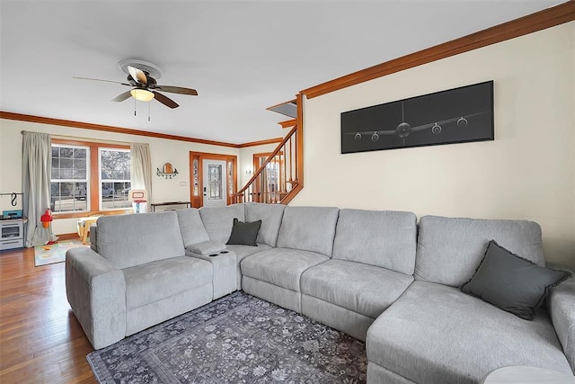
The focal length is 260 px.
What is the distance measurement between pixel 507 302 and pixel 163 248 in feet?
9.50

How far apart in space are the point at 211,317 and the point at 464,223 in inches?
92.3

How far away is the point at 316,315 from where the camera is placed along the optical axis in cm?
228

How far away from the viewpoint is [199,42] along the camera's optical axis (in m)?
2.46

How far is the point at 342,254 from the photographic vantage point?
2.69 m

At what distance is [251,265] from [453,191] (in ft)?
7.15

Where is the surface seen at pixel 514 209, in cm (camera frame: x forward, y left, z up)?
(226, -196, -15)

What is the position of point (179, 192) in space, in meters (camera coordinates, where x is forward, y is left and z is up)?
(7.51, 3.11, 0.00)

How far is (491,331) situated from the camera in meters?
1.38

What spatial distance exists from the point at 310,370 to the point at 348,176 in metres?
2.22

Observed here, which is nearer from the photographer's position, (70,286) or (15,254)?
(70,286)

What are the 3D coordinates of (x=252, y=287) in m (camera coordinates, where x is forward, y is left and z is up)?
(2.81, 0.37, -1.03)

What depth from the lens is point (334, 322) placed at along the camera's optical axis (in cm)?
216

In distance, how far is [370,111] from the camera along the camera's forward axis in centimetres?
307

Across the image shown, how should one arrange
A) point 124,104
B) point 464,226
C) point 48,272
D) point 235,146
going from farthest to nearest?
point 235,146
point 124,104
point 48,272
point 464,226

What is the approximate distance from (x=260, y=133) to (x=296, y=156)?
3363 mm

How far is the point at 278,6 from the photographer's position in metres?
1.97

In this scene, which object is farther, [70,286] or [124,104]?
[124,104]

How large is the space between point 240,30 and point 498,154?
2.51 metres

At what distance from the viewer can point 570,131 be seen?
6.59ft

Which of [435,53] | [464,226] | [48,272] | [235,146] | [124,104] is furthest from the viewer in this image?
[235,146]

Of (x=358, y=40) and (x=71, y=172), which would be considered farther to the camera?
(x=71, y=172)

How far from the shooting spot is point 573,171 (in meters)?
2.01
